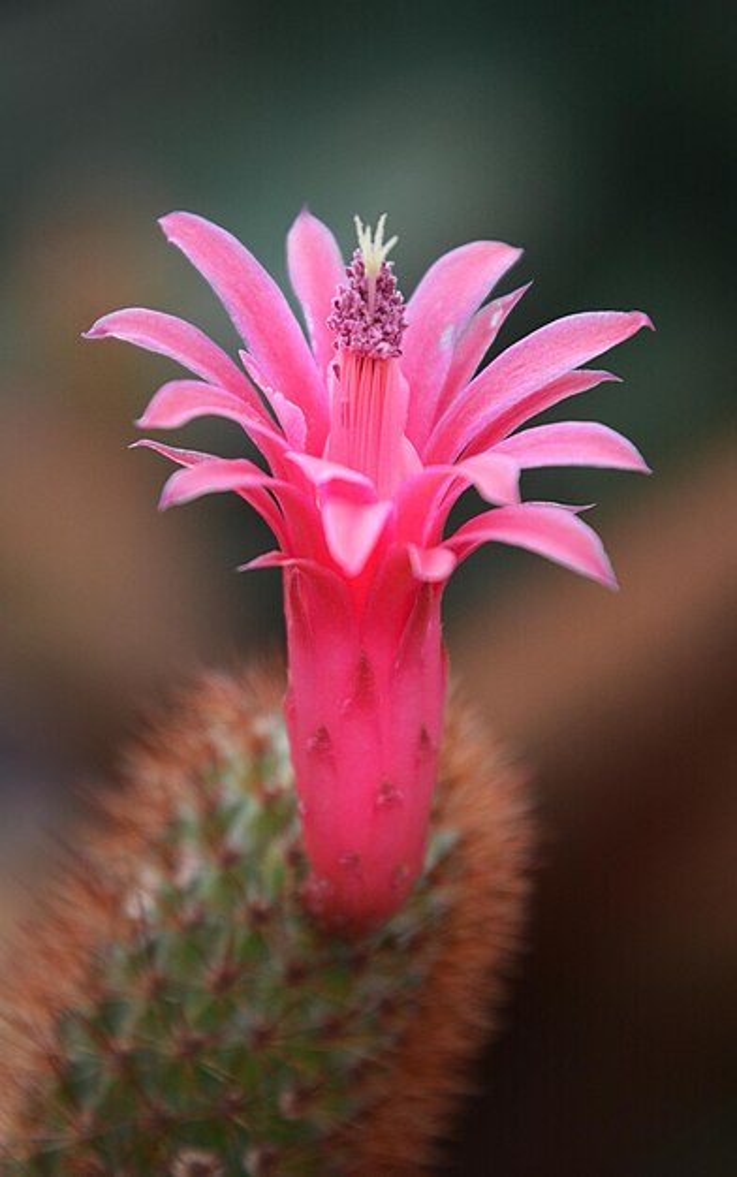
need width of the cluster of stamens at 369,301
0.6 centimeters
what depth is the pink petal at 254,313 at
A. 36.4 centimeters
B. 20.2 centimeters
B
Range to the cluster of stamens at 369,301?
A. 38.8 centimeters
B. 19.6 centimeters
B
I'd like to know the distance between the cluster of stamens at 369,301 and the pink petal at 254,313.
1.1 centimeters
